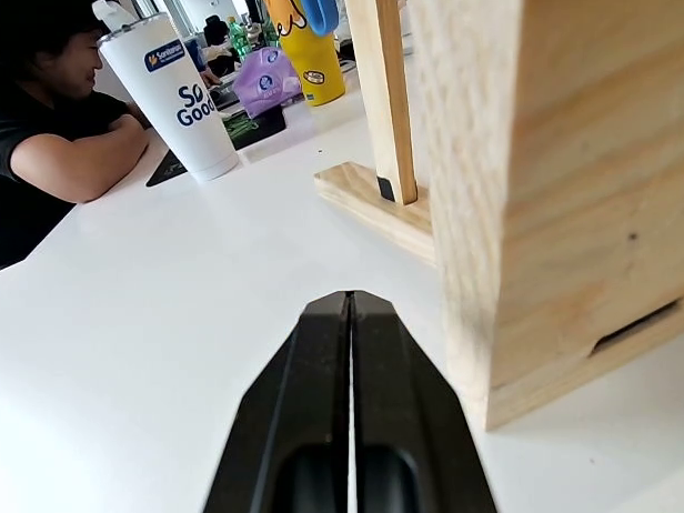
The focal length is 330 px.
Q1. Looking at this photo, what's the depth of the low crossbar at (371,202)? Tell me briefly.
A1. It's about 9.3 inches away.

Q2. What's the depth to pixel (571,365)? Tell me briefly.
A2. Roughly 4.2 inches from the viewpoint.

Q3. Please compare pixel (408,230) and pixel (257,392) and say which is nearer to the camera. Tell me briefly.
A3. Pixel (257,392) is nearer.

